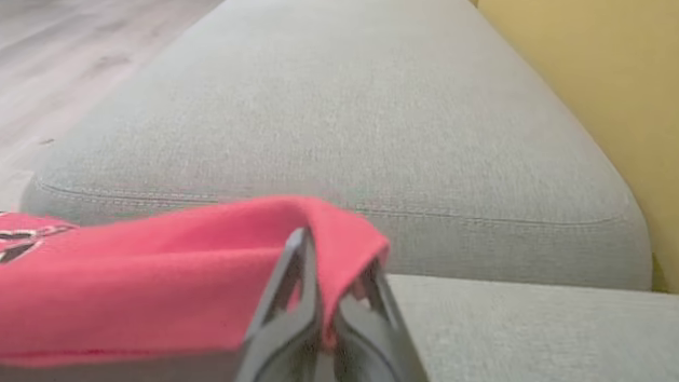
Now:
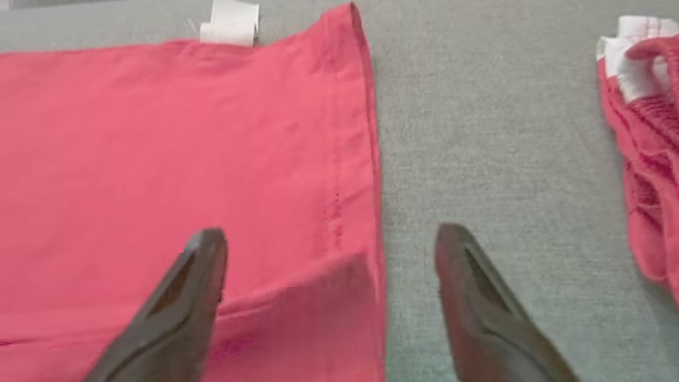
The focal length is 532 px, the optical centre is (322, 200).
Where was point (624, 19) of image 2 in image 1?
out of view
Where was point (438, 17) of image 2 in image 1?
[515, 381]
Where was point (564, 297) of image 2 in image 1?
out of view
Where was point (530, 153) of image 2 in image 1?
out of view
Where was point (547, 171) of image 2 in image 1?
out of view
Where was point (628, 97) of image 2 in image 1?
out of view
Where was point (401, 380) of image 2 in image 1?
out of view
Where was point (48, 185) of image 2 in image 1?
out of view
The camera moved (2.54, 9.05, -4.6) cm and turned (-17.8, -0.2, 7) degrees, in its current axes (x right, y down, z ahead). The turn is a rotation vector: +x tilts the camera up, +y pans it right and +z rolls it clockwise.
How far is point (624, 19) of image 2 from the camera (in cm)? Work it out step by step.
Match in image 1: out of view, so can't triangulate
Estimated depth ≈ 24.2 cm
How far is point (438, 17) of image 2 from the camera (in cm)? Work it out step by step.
Match in image 1: (515, 381)
Lens distortion: small
Without the rotation = (515, 381) rotated by (17.8, 0.2, -7) degrees = (518, 186)
Disparity in y = 186 - 17 = 169 px
Pixels from centre = 186 - 200 = -14 px
Depth = (focal length × move down - pixels from centre × move ahead) / disparity = (532 × 9.05 - (-14) × (-4.6)) / 169 = (4814.6 - 64.4) / 169 = 4750.2 / 169 = 28.1 cm
